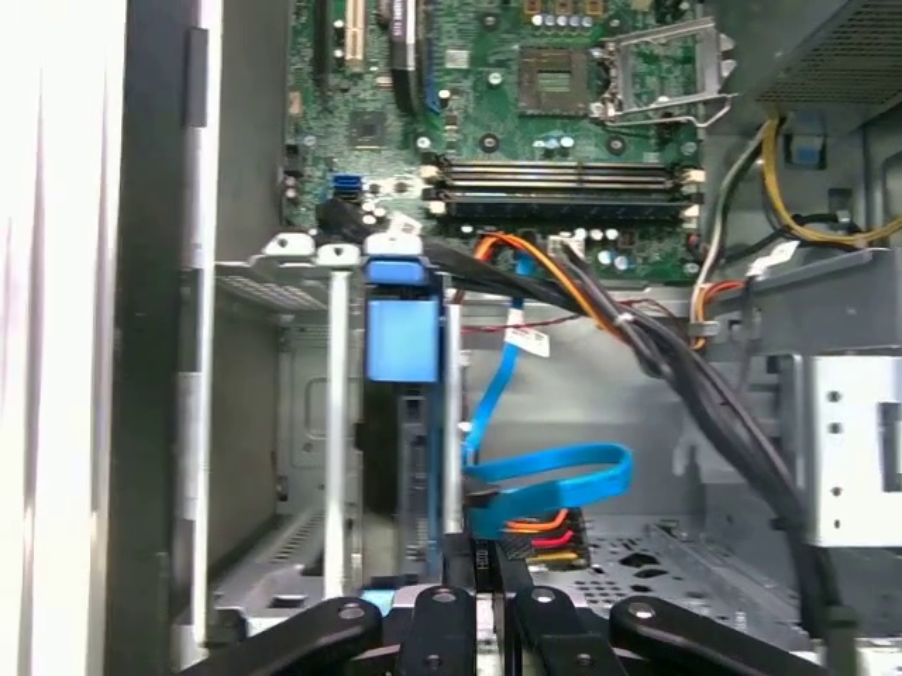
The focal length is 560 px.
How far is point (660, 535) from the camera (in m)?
0.30
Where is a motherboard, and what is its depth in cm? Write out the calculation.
Pixel: (461, 119)
Edge pixels: (287, 120), (699, 143)
Apparent span = √((699 − 287)² + (143 − 120)²) = 413 px
Real span ≈ 24.3 cm
Depth = focal length × real span / apparent span = 560 × 24.3 / 413 = 32.9 cm
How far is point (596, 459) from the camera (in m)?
0.20
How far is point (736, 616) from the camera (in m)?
0.22
